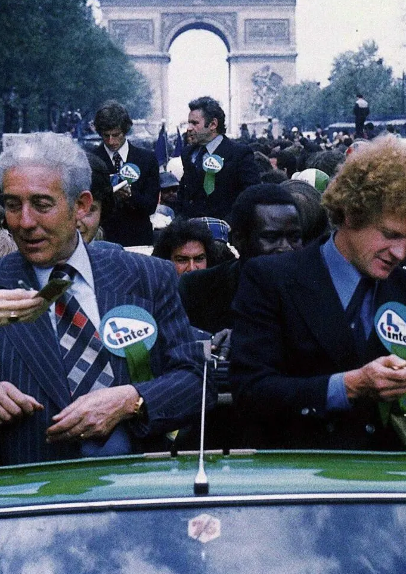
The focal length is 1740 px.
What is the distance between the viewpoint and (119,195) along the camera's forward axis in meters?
11.7

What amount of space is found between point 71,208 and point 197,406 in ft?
2.42

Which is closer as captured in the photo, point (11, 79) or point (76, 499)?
point (76, 499)

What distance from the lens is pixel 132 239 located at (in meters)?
12.5

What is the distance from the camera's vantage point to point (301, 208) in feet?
26.9

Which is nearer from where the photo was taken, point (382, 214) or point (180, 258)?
point (382, 214)

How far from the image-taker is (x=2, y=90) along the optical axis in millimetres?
68556

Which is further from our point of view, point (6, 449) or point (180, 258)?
point (180, 258)

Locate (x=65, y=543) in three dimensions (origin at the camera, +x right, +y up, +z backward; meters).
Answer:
(-0.28, -0.52, -3.50)

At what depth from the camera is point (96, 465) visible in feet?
12.8

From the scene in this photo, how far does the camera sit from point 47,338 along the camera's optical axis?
191 inches

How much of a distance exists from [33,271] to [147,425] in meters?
0.67

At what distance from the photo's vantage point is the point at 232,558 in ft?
11.3

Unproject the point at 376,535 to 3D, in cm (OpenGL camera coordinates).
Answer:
(35, -50, -350)

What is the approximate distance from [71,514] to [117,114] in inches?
342

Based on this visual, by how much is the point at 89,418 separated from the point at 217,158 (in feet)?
24.2

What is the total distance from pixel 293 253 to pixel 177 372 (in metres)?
0.47

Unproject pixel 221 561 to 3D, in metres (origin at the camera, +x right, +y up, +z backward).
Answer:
(0.04, -0.55, -3.45)

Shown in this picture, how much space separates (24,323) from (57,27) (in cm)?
6421

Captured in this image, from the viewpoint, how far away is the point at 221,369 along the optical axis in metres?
5.35

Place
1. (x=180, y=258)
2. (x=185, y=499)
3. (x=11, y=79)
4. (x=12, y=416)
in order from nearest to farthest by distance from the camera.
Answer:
(x=185, y=499) < (x=12, y=416) < (x=180, y=258) < (x=11, y=79)

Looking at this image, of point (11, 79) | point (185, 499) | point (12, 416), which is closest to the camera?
point (185, 499)

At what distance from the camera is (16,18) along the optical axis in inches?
2090
